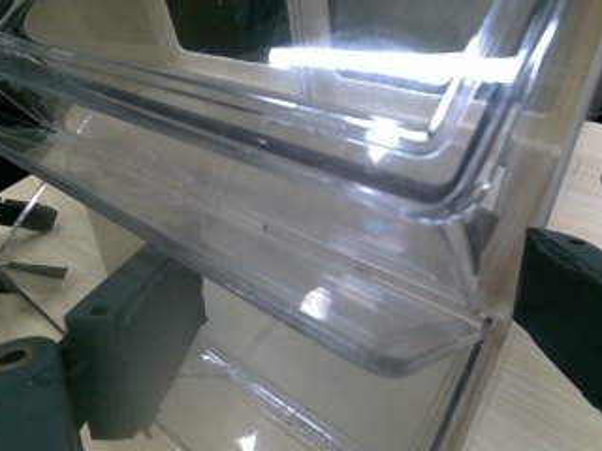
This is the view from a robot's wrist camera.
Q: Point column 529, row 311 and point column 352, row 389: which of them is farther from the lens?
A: point column 352, row 389
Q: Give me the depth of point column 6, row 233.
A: It's 40.5 centimetres away.
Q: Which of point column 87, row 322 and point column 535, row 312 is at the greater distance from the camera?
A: It would be point column 535, row 312.
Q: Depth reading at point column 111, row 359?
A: Its depth is about 6.8 centimetres.
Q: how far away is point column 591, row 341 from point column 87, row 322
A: About 8.8 centimetres.
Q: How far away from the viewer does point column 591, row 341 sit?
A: Point column 591, row 341 sits about 7.3 centimetres away.
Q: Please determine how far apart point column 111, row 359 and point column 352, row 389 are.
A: That's roughly 19.5 centimetres.
